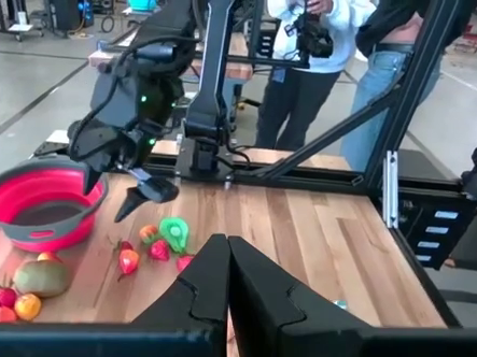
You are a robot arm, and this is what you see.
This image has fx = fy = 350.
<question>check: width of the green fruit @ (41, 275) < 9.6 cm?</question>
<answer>yes</answer>
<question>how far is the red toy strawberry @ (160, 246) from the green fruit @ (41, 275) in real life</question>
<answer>17.8 cm</answer>
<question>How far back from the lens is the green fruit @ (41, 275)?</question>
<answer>46.2 cm</answer>
